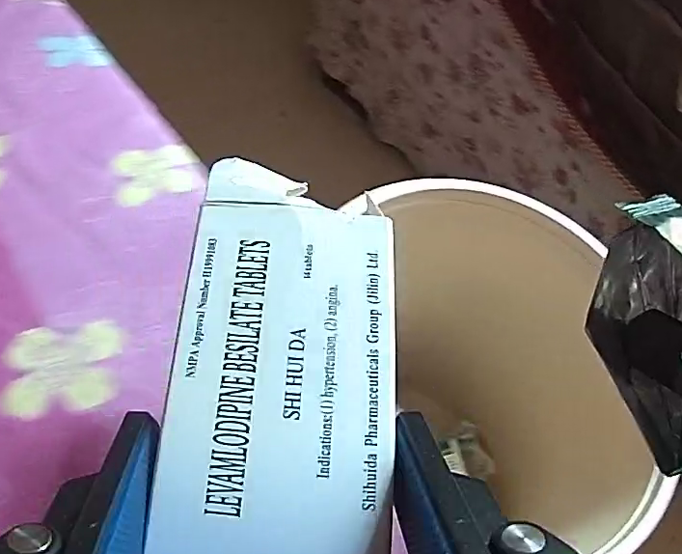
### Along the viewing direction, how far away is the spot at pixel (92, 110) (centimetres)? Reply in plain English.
Measured from the camera, the spot at pixel (92, 110) is 23.9 centimetres away.

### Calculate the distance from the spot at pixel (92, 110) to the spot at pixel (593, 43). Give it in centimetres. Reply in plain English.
The vector from the spot at pixel (92, 110) to the spot at pixel (593, 43) has a length of 47.0 centimetres.

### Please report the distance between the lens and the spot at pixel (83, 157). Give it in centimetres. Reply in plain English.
The distance from the camera to the spot at pixel (83, 157) is 22.2 centimetres.

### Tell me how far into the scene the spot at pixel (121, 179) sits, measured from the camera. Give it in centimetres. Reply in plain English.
From where the picture was taken, the spot at pixel (121, 179) is about 22.0 centimetres away.

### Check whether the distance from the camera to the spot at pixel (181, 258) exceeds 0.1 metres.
Yes.

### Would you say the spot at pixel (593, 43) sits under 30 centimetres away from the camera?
No.

